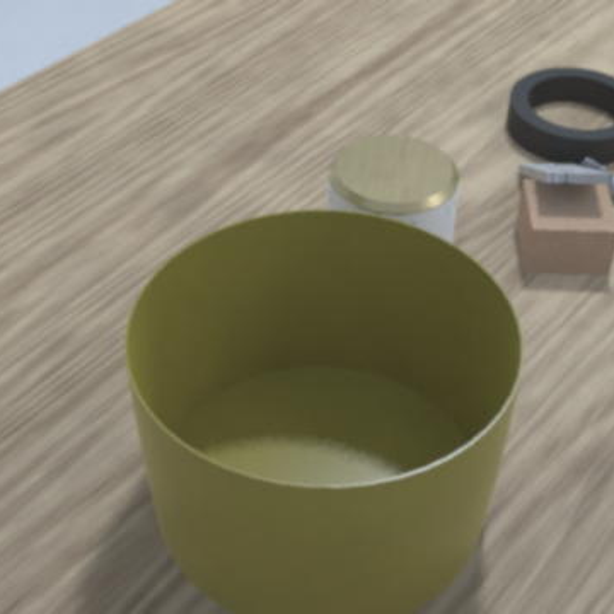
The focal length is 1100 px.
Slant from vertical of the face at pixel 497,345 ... 1°
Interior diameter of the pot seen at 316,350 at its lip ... 18.1 cm
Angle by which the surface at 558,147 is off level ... 90°
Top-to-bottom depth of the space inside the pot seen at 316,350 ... 11.2 cm
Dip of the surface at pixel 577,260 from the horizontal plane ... 90°
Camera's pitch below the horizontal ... 42°
